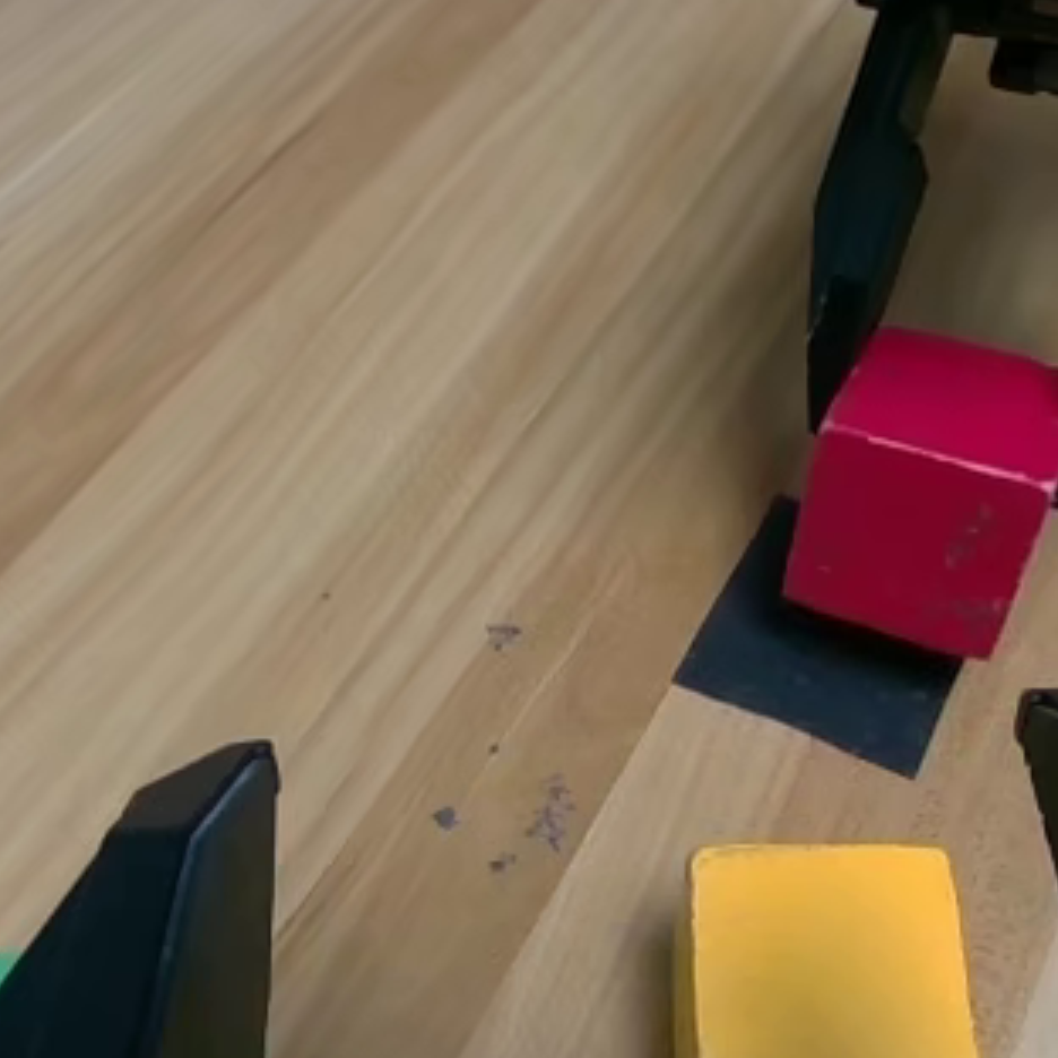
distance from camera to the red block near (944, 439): 231 mm.
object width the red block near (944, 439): 41 mm.
